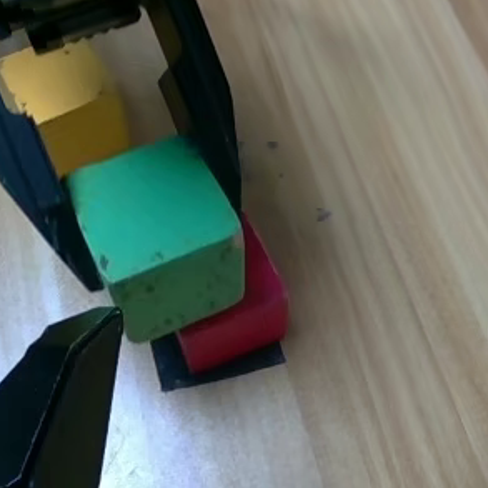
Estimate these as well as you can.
- If someone who confuses left with right were asked to point at the object on the left here, which would they point at, the red block near (x=252, y=325) or the green block near (x=159, y=225)?
= the red block
- If someone named the wrong side of the red block near (x=252, y=325) for the green block near (x=159, y=225) from the camera's view, which side would a correction say: right or left?
= left
